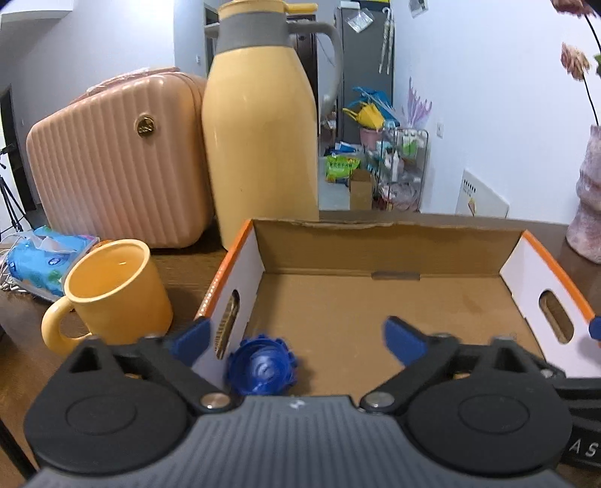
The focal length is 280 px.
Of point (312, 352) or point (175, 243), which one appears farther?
point (175, 243)

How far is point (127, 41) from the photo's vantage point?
172.4cm

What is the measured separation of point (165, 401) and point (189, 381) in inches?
0.48

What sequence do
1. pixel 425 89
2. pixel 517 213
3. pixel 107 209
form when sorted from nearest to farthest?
pixel 107 209, pixel 517 213, pixel 425 89

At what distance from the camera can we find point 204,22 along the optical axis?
89.88 inches

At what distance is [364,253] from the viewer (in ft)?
0.991

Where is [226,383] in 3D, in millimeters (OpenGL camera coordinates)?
(-56, -103, -194)

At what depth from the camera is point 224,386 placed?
7.49 inches

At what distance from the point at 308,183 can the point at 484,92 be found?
47.51 inches

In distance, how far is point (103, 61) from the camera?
1797 millimetres

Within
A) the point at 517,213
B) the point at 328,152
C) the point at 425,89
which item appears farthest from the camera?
the point at 328,152

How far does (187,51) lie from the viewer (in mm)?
2094

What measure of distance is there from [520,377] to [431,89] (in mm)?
2007

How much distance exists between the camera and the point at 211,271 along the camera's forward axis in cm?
33.7

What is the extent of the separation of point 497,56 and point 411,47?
1.256m

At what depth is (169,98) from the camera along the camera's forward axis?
252 mm

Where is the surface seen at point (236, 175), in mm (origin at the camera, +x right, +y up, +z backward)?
(-70, 84, -303)

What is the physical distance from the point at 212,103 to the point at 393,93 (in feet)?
8.976

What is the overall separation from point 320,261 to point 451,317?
0.157 meters

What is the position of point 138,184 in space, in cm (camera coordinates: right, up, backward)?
(-20.0, 8.2, -30.3)

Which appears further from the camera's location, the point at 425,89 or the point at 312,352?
the point at 425,89

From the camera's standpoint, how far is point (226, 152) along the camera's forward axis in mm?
290

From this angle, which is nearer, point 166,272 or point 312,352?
point 312,352
